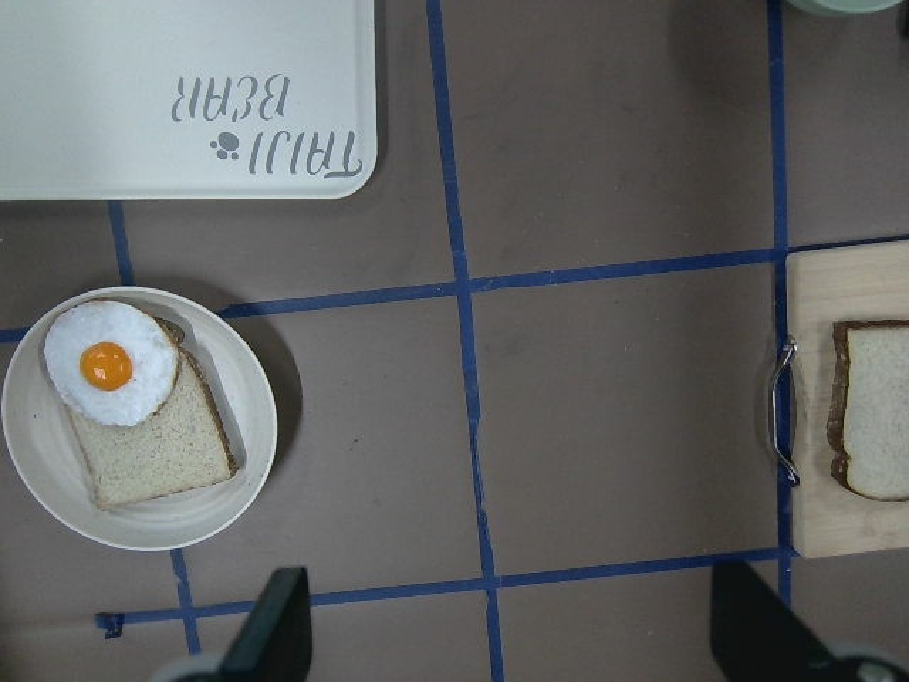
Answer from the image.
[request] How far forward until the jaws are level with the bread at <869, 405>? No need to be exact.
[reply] 32 cm
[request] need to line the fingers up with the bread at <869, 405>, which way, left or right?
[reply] right
